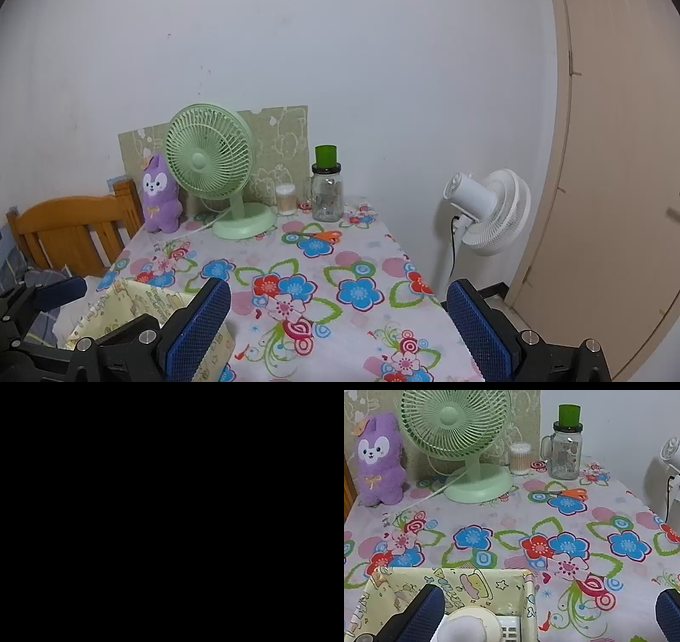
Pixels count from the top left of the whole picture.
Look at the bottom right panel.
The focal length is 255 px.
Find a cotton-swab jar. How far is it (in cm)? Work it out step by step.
Pixel: (520, 458)
Opposite edges: (520, 442), (520, 475)
Apparent span = 475 − 442 = 33 px
Real span ≈ 8.9 cm
Depth = focal length × real span ÷ apparent span = 255 × 8.9 ÷ 33 = 68.8 cm
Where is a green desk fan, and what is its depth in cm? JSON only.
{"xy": [459, 423], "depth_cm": 40.4}
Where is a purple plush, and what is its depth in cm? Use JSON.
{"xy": [380, 460], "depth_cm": 48.4}
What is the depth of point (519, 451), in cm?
63.0
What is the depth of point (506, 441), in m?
0.681
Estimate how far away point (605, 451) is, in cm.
81.3
